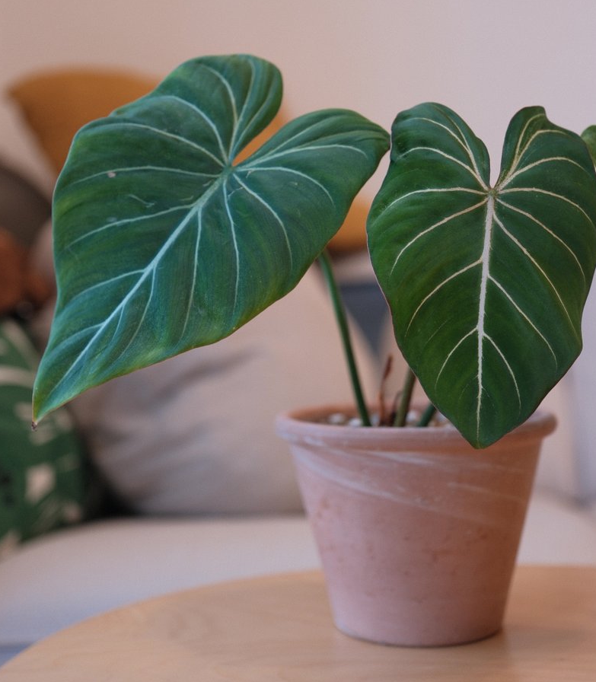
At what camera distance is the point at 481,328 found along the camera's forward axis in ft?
1.45

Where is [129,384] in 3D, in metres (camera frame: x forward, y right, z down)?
(1.17, -0.23, 0.06)

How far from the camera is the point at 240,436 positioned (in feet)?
3.71

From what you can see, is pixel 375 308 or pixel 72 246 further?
pixel 375 308

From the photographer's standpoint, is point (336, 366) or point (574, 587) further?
point (336, 366)

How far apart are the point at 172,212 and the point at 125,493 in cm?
75

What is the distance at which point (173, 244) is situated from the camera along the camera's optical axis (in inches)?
19.5

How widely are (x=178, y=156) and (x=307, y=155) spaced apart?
8 centimetres

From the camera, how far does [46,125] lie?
4.78 ft

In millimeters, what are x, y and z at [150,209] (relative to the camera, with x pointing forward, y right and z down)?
(511, -87, -77)

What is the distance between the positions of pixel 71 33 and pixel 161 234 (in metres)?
1.44

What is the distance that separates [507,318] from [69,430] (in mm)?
835

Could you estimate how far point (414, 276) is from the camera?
45 cm

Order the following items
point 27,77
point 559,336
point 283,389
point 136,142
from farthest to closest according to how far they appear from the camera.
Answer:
point 27,77, point 283,389, point 136,142, point 559,336

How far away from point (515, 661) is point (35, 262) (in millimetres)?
978

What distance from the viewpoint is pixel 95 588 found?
3.02ft

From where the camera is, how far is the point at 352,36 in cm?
106

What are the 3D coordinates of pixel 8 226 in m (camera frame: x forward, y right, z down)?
(1.46, -0.49, -0.19)

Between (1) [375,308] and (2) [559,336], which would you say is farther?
(1) [375,308]

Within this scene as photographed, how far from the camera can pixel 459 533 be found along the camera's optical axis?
1.87ft

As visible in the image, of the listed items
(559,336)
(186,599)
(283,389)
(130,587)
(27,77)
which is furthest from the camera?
(27,77)

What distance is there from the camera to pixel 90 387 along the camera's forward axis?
0.45 meters

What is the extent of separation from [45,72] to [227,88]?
3.47 feet
